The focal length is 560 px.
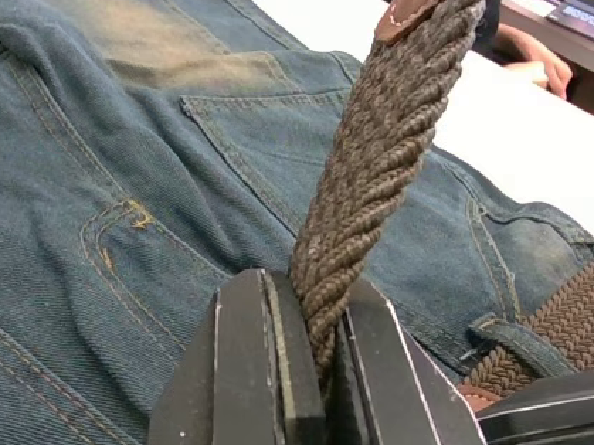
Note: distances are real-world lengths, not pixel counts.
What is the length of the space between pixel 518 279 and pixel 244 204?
13.3 centimetres

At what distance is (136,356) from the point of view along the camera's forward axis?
0.171 metres

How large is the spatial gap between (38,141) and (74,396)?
0.132 meters

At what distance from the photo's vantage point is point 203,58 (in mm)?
366

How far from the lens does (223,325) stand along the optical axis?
7.0 cm

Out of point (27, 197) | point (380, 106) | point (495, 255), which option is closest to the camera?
point (380, 106)

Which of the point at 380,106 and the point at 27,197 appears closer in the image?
the point at 380,106

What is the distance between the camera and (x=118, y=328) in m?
0.178

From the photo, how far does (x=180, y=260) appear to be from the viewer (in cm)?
21.1

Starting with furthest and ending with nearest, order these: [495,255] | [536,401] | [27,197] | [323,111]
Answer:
[323,111] > [495,255] > [27,197] > [536,401]

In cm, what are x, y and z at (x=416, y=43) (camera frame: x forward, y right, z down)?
(7.9, 1.6, -2.4)

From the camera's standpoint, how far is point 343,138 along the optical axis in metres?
0.088

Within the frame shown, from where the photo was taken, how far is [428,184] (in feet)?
1.116

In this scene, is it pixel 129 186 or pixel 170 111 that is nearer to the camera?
pixel 129 186

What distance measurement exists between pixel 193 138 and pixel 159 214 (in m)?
0.065

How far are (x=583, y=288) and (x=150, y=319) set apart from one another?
6.70 inches

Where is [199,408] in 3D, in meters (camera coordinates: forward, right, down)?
(0.061, -0.011, 0.021)

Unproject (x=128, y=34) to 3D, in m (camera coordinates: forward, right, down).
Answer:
(0.374, -0.113, -0.124)

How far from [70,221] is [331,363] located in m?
0.167

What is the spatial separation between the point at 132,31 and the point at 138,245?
0.742 ft

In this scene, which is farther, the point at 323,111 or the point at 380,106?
the point at 323,111

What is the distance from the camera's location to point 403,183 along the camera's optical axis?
7.4 centimetres

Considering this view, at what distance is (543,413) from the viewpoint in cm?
14.2
